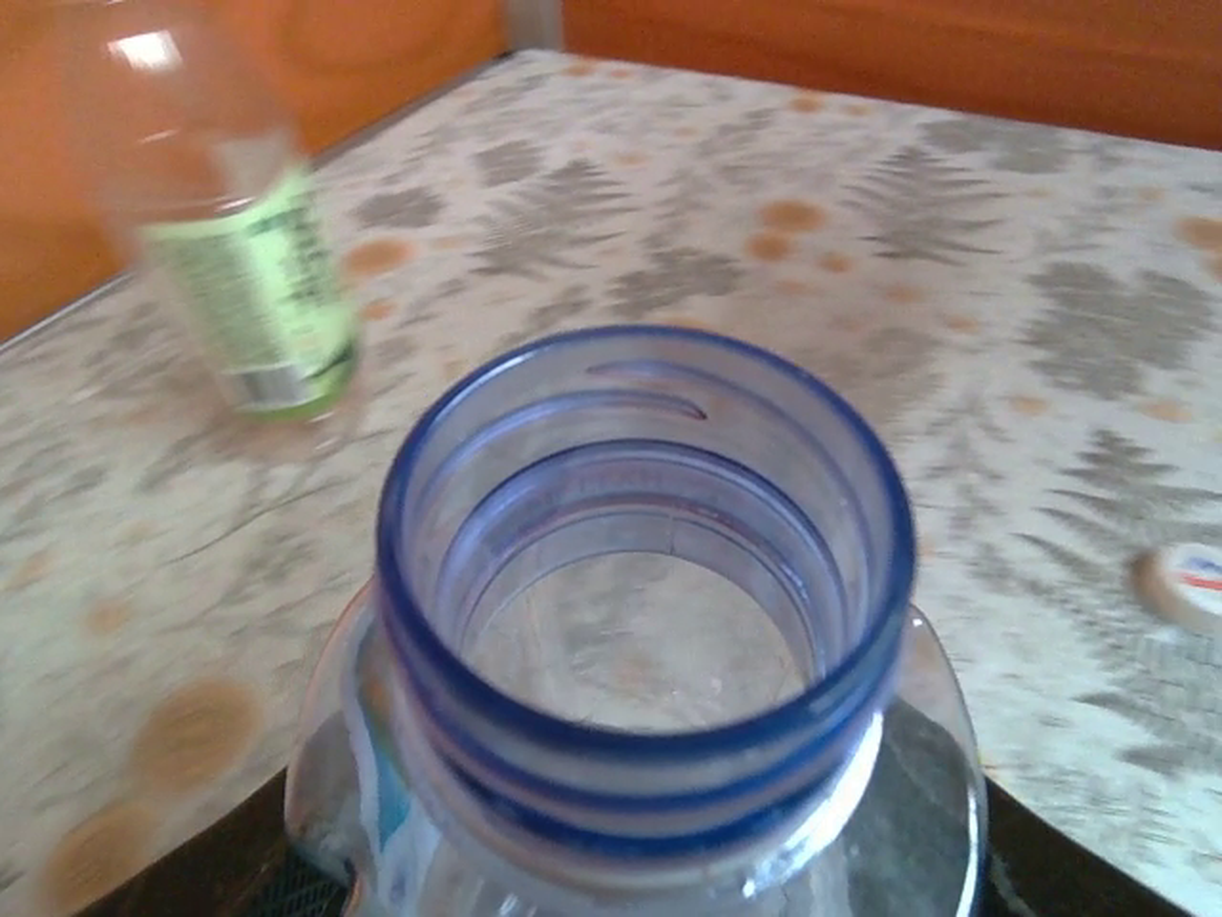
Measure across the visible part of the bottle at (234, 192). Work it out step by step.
Physical size: about 6.9 cm
Endpoints: (115, 238), (308, 165)
Size in the image = sqrt((308 - 115)^2 + (238 - 165)^2) = 206 px
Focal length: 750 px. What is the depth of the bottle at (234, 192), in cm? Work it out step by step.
Distance from the camera = focal length * physical size / size in the image = 750 * 6.9 / 206 = 25.1 cm
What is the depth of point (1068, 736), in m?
0.228
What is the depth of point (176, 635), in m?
0.266
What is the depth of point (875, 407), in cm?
33.4
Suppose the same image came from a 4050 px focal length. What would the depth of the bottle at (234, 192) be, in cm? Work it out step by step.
Distance from the camera = focal length * physical size / size in the image = 4050 * 6.9 / 206 = 135.7 cm
